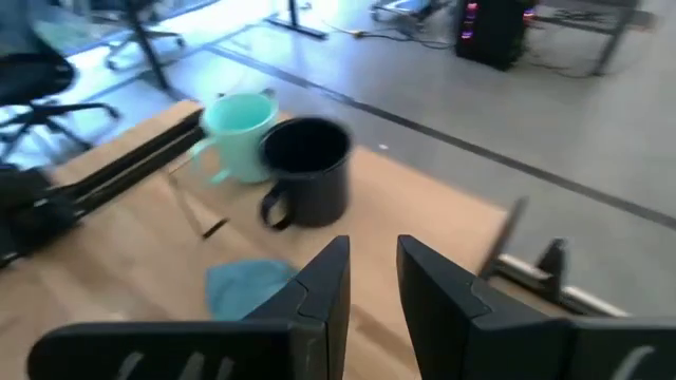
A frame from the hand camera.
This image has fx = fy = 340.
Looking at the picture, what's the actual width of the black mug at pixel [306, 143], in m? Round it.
0.08 metres
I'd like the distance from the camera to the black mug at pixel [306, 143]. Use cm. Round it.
40 centimetres
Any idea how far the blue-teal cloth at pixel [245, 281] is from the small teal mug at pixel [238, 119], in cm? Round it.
22 centimetres
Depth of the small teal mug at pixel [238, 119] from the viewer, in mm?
443 millimetres
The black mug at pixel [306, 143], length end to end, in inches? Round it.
5 inches
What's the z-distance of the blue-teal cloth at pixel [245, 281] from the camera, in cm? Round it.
49 centimetres
